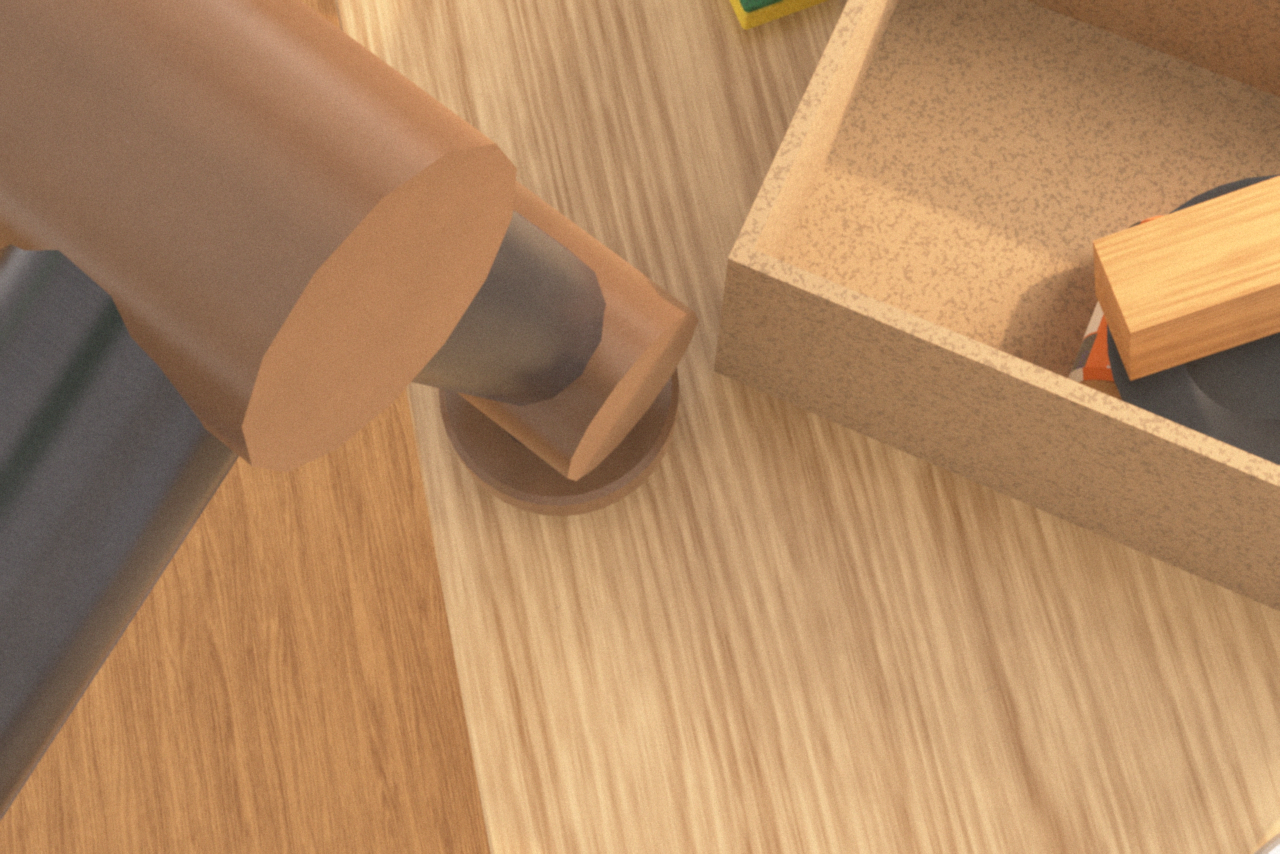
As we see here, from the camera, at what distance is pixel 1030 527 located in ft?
2.581

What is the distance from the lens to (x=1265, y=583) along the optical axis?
0.742 m

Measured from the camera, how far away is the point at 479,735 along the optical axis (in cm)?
76.1

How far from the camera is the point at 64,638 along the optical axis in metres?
0.351

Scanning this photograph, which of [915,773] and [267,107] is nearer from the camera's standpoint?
[267,107]

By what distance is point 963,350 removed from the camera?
0.635 meters

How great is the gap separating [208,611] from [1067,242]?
0.989 m

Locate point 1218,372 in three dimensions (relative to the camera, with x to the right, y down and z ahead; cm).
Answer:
(29.4, -2.8, 73.0)

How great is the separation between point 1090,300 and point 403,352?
54.3 centimetres

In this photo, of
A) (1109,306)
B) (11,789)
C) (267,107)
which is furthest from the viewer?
(1109,306)

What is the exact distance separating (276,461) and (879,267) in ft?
1.739

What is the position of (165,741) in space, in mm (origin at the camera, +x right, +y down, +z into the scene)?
(-475, 315, 1438)

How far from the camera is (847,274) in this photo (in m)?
0.823

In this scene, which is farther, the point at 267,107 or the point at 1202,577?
the point at 1202,577

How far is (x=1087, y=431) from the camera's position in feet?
2.146

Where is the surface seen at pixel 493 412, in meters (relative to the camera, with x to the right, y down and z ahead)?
(-0.068, -0.007, 0.667)

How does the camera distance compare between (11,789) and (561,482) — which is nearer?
(11,789)

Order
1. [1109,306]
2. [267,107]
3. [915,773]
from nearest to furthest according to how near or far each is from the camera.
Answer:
[267,107], [1109,306], [915,773]

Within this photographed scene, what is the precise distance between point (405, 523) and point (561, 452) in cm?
87.4

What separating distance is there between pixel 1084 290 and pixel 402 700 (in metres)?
0.872

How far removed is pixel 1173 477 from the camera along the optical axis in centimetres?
66.1

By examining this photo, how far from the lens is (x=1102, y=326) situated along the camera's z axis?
763mm

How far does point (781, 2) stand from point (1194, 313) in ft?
1.098
